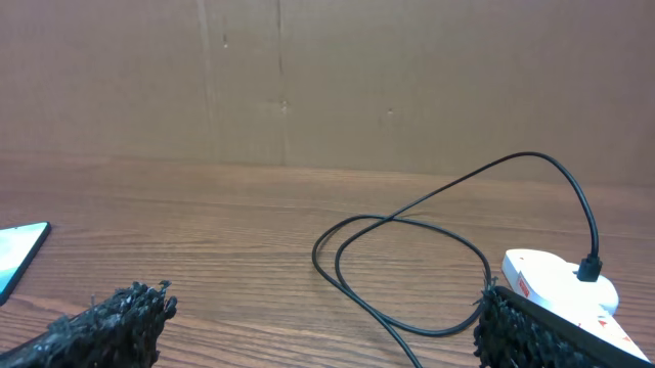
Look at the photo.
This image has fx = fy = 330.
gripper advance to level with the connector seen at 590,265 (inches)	6.3
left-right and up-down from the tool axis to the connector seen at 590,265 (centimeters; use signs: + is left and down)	-22.9, 11.2
